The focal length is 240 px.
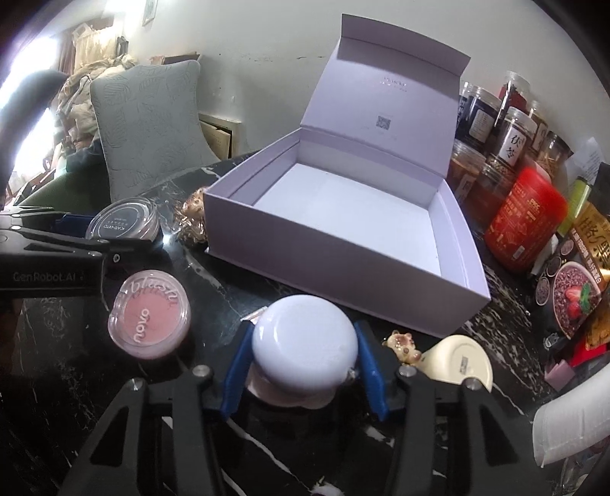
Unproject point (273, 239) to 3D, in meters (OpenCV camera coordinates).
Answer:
(-0.020, -0.016, 0.153)

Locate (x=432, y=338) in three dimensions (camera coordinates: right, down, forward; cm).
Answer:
(10.7, 6.2, 16.7)

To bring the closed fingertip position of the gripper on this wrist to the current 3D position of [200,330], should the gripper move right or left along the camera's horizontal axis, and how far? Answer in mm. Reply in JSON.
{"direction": "left", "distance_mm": 70}

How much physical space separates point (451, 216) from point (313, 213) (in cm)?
16.2

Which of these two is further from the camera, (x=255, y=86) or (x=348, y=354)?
(x=255, y=86)

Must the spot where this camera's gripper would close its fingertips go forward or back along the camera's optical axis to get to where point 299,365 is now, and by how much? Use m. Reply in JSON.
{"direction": "back", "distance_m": 0.041}

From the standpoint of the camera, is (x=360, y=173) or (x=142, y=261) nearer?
(x=142, y=261)

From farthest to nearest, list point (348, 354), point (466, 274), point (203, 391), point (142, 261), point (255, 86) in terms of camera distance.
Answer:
point (255, 86), point (466, 274), point (142, 261), point (348, 354), point (203, 391)

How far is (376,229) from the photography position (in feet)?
0.810

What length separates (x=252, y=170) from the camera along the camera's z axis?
0.207 m

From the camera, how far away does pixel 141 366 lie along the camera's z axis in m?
0.114

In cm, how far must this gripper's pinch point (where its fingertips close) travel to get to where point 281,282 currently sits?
5.8

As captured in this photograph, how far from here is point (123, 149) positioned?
50.6cm

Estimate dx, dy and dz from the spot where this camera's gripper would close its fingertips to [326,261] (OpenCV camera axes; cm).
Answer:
(1.4, -3.8, 2.3)

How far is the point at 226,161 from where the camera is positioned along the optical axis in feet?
1.005

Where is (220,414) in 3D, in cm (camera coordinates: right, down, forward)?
(-2.7, 4.9, 6.2)

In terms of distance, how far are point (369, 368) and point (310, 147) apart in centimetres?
30.6

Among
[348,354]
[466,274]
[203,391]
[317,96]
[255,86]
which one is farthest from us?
[255,86]

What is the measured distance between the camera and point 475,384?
0.201 ft

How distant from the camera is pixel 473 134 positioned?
0.855 feet

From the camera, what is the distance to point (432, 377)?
0.101 m

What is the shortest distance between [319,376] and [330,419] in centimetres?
5.7

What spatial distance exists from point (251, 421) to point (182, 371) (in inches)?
2.03

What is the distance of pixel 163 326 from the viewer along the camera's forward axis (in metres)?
0.109

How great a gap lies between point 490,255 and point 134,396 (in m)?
0.415

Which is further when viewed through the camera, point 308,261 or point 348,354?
point 308,261

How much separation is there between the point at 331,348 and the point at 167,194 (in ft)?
0.825
